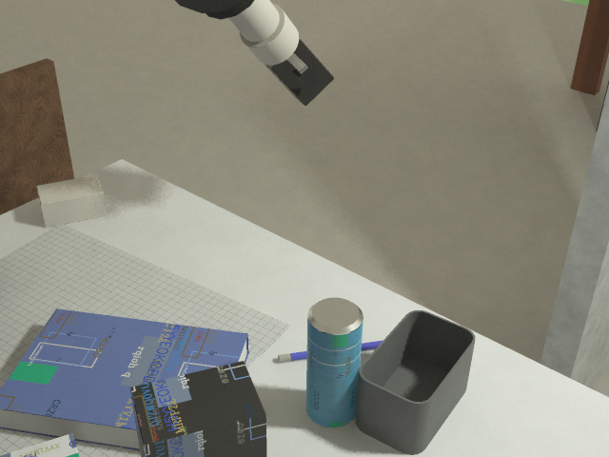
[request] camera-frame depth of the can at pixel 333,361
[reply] 0.73 metres
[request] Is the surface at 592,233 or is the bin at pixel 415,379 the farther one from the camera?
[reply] the surface at 592,233
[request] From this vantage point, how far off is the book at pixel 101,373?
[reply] 0.81 metres
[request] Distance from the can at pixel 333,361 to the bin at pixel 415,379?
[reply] 0.15 metres
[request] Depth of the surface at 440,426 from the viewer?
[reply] 0.79 metres
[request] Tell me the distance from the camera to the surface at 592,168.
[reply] 1.54 metres
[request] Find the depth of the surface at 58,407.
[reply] 0.77 metres
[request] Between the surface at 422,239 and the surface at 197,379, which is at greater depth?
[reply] the surface at 422,239
